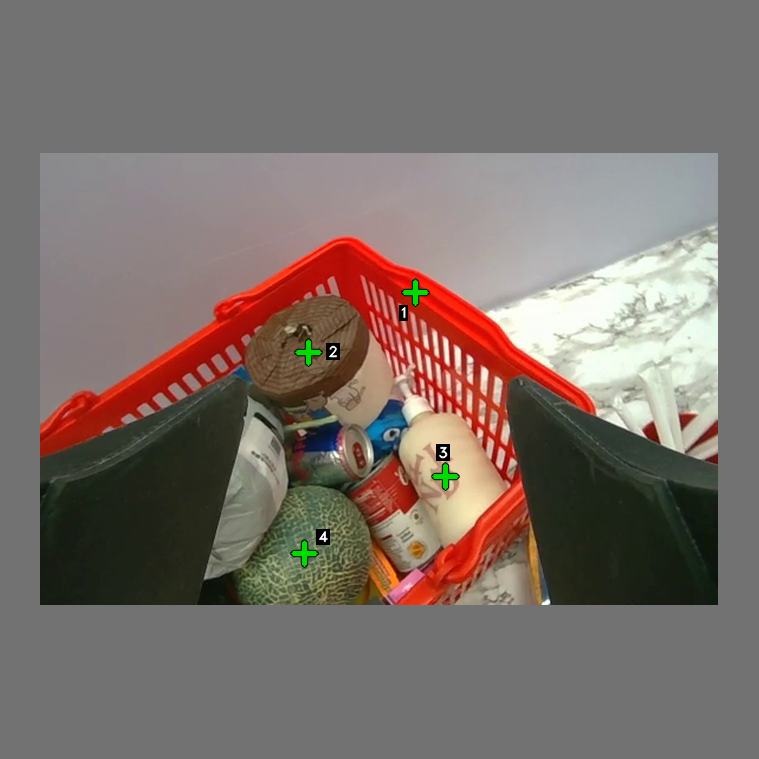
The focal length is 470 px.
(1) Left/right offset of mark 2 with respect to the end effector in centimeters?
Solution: For mark 2: 6.9 centimeters to the left.
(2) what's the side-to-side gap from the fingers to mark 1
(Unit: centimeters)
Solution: 2.6 centimeters to the right, more or less.
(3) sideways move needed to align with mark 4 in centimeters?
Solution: That's 6.4 centimeters to the left.
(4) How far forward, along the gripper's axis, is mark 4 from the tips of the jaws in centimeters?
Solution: 1.4 centimeters.
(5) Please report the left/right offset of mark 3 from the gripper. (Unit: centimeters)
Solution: Just about 5.2 centimeters to the right.
